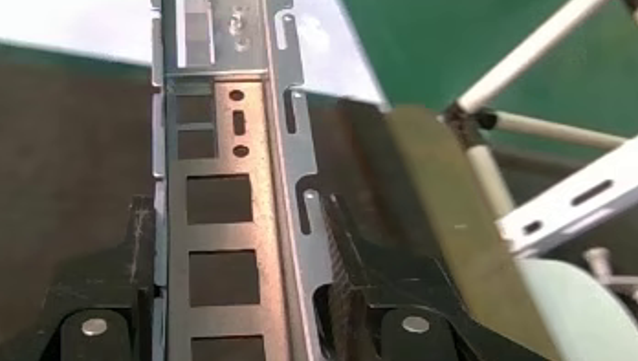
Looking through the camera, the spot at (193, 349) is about 0.152 m away.
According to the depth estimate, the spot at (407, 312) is 0.125 m from the camera.
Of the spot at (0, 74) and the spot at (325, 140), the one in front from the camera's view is the spot at (0, 74).
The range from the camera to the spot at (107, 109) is 0.266 m.
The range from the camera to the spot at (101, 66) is 0.276 m.
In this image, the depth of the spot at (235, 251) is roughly 0.165 m.
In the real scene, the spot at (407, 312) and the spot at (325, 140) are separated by 0.201 m, point to point.
